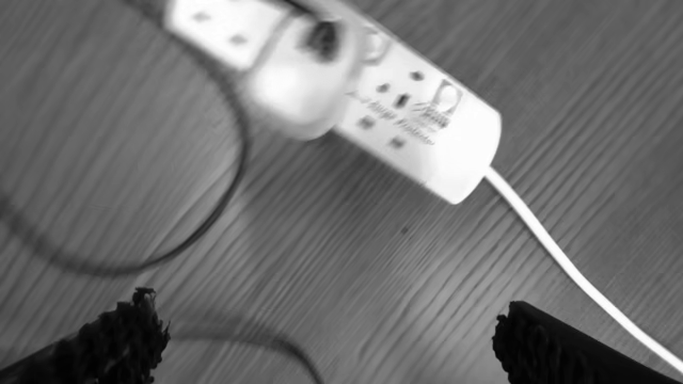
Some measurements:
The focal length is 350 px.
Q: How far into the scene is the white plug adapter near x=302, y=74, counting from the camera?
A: 17.0 centimeters
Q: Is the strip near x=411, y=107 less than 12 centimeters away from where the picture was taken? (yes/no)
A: No
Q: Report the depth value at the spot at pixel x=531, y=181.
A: 25.3 centimeters
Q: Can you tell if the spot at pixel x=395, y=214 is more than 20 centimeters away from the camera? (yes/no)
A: Yes
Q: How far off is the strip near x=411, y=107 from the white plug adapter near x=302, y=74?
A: 7.3 centimeters
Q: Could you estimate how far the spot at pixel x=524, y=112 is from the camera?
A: 24.3 centimeters
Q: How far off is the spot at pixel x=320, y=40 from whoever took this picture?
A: 16.5 centimeters
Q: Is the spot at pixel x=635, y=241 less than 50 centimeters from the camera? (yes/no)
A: Yes
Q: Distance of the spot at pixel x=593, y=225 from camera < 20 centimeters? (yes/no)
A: No
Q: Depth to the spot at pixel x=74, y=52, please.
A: 20.8 centimeters
